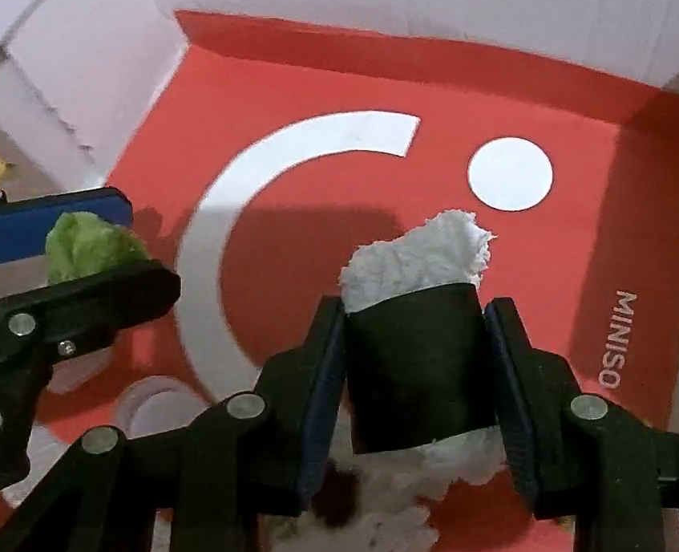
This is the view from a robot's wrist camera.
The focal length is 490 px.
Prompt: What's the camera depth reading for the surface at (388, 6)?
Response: 16.7 centimeters.

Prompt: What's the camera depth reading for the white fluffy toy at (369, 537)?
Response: 12.3 centimeters.

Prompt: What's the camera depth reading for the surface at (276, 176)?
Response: 19.7 centimeters.

